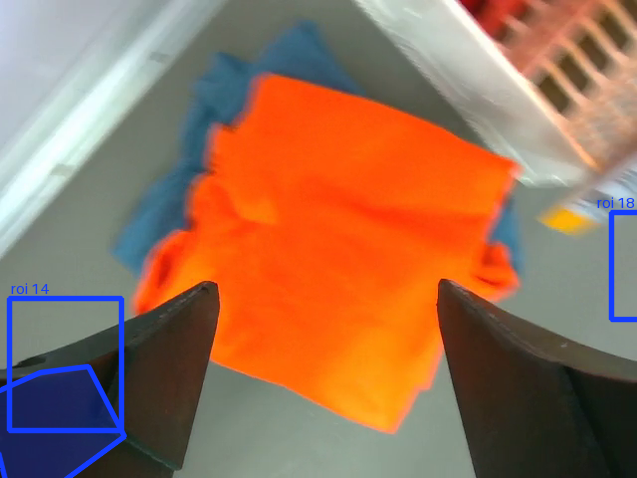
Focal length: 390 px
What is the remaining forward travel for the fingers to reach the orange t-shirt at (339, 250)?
7.5 cm
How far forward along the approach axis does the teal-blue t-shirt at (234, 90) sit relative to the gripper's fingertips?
17.3 cm
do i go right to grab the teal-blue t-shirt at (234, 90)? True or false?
false
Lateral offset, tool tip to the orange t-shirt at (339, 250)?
right 0.8 cm
